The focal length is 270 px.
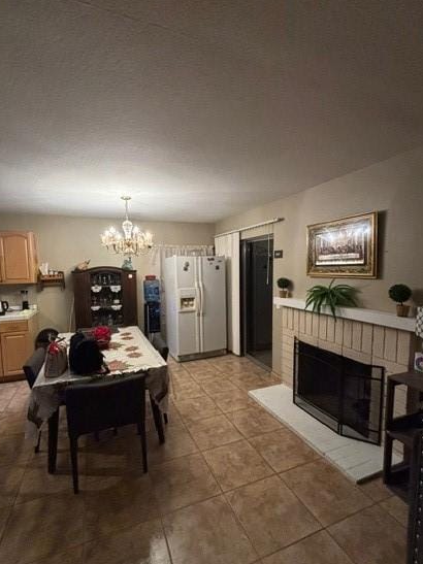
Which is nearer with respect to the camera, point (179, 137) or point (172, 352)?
point (179, 137)

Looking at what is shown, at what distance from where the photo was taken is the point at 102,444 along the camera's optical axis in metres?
2.34

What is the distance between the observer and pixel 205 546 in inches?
57.5

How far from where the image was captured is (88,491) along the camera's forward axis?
1816 millimetres

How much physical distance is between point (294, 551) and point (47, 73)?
8.89ft

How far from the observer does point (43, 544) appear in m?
1.44

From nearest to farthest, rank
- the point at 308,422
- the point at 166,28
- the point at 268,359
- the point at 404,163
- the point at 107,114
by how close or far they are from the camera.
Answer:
the point at 166,28 → the point at 107,114 → the point at 404,163 → the point at 308,422 → the point at 268,359

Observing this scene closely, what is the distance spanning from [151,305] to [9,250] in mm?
2287

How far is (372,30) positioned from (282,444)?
8.87ft

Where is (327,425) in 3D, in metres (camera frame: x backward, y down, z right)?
(-2.60, 1.38, 1.10)

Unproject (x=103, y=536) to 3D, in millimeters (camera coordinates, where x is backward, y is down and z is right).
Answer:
(-1494, 1485, -630)

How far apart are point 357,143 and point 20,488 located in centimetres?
348

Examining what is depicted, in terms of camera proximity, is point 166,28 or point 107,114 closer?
point 166,28

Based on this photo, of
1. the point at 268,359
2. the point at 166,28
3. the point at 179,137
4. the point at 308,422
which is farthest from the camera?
the point at 268,359

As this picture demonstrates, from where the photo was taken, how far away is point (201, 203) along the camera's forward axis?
12.1 ft

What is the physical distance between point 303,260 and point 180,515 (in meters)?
2.67

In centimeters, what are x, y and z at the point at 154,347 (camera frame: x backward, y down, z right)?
(-276, 69, -60)

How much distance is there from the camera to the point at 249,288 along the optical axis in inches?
178

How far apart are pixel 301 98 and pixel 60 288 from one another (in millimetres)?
4260

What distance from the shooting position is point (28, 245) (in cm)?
387

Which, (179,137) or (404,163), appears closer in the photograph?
(179,137)

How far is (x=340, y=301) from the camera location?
8.77ft

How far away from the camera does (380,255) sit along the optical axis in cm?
241
